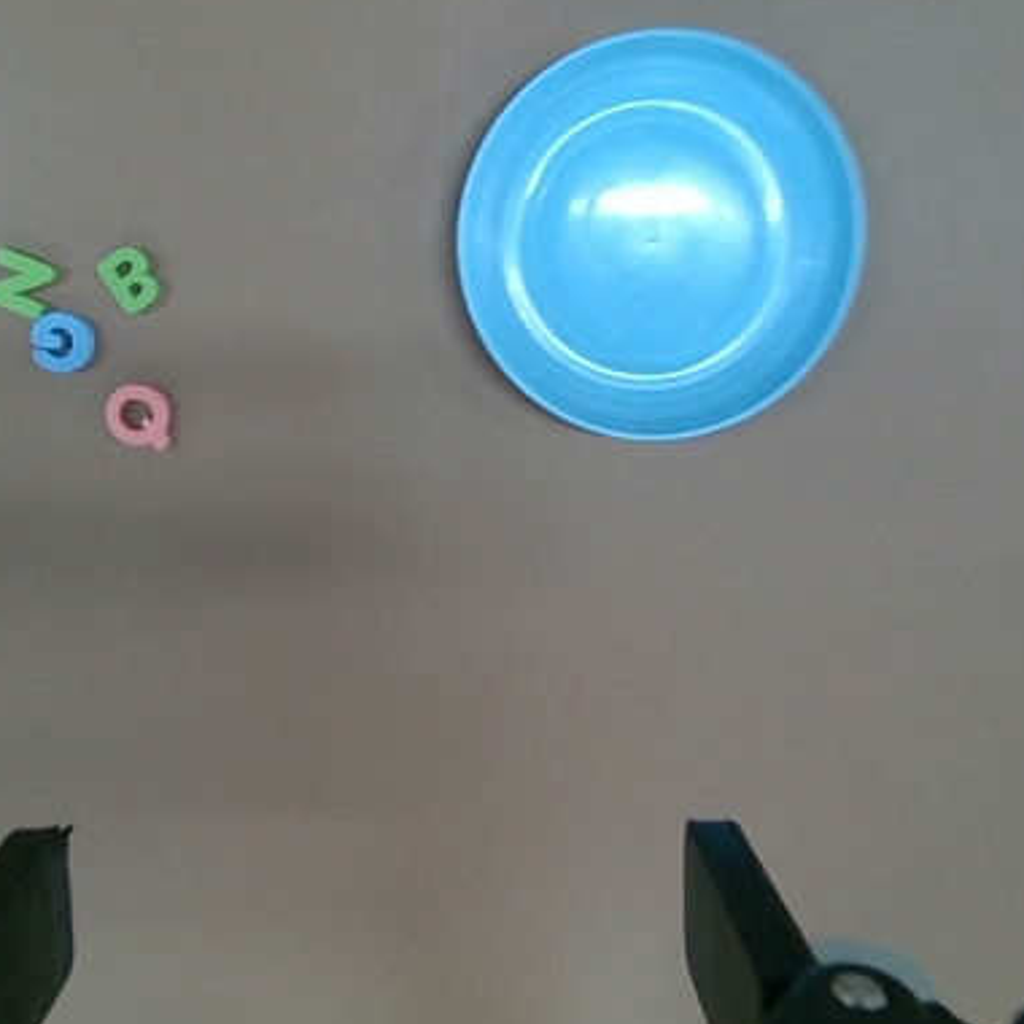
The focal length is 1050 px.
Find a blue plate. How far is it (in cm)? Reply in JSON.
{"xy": [664, 200], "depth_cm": 52.2}
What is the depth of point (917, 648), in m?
0.57
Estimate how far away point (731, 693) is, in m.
0.58
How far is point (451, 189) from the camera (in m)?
0.53
